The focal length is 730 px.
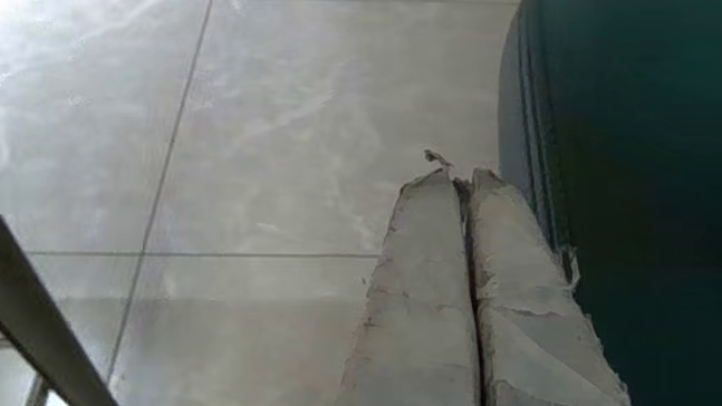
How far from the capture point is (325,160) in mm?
1068

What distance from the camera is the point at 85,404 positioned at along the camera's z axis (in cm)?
69.7

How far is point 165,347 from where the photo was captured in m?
0.861

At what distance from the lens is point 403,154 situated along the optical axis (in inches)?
42.14

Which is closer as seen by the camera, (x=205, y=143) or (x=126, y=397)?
(x=126, y=397)

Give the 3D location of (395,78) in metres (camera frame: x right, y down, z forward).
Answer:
(0.058, -0.202, 1.192)

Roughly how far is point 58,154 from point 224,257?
33.6 centimetres

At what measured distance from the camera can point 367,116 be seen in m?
1.131

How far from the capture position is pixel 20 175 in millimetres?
1066

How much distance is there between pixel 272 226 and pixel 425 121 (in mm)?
302

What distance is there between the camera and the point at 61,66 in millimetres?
1238

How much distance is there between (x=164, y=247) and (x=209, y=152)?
0.183 metres

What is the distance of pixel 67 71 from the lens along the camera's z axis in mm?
1224

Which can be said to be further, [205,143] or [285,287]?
[205,143]

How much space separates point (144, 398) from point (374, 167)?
0.446 m

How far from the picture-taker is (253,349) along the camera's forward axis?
854 mm

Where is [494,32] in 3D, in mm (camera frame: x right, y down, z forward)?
(236, -297, 1272)

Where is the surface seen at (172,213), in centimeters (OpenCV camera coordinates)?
(-25.6, 1.6, 100.5)

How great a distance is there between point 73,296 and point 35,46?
564mm

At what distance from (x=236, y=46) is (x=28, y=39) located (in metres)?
0.363
